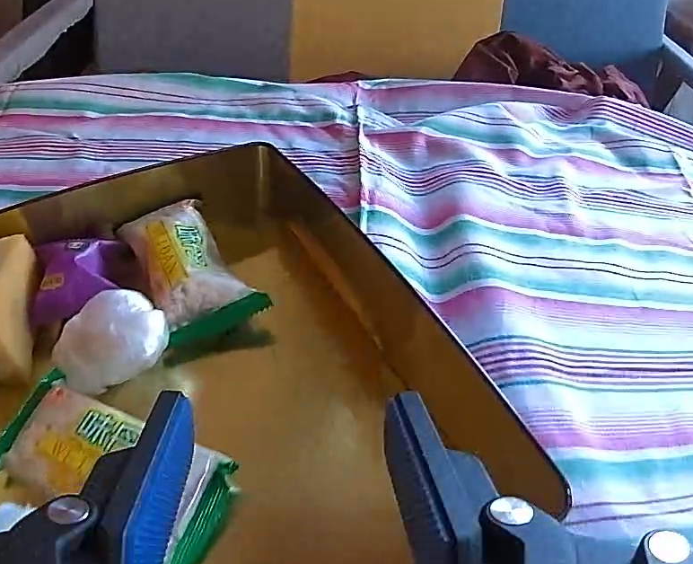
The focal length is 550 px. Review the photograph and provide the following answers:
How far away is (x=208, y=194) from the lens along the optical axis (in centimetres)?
34.0

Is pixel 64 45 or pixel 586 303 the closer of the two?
pixel 586 303

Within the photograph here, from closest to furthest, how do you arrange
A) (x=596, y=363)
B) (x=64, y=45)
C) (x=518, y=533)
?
(x=518, y=533), (x=596, y=363), (x=64, y=45)

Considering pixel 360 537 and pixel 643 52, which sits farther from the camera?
pixel 643 52

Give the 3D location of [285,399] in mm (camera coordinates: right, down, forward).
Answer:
(-30, 58, 267)

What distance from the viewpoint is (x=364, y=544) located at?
21.8 centimetres

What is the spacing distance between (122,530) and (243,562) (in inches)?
6.29

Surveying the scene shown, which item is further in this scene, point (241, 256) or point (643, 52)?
point (643, 52)

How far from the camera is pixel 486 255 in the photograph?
35.3 centimetres

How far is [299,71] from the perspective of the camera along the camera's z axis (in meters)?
0.952

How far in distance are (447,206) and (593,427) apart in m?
0.192

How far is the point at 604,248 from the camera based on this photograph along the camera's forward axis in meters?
0.384

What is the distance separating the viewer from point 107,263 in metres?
0.293

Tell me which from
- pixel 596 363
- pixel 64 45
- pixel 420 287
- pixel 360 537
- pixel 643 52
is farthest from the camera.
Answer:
pixel 643 52

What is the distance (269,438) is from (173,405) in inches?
6.06

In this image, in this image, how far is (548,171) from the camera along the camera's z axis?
17.56 inches

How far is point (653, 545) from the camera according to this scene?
0.067 m

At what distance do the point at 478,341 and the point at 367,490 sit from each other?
112 mm

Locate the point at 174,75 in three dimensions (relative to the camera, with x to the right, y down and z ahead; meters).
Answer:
(-0.162, -0.197, 0.483)

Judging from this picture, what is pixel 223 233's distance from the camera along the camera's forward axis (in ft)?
1.144

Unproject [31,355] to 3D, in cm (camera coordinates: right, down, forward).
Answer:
(-17.0, 4.2, 26.4)

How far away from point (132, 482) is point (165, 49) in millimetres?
1004

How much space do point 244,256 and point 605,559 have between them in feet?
0.952
